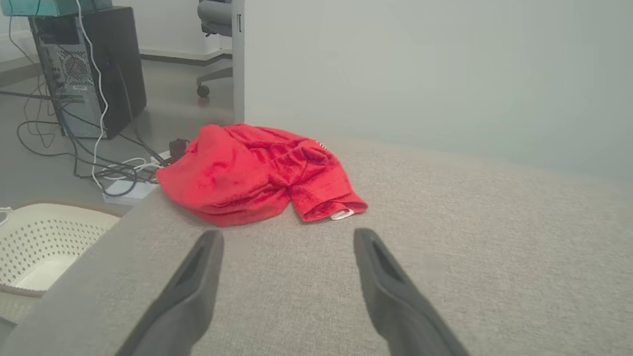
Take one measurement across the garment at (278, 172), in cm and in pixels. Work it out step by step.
True span ≈ 20.6 cm
Edges: (158, 178), (344, 169)
Span in the image = √((344 − 158)² + (178 − 169)²) = 186 px
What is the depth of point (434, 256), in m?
0.277
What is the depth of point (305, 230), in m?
0.303
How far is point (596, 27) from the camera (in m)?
0.589
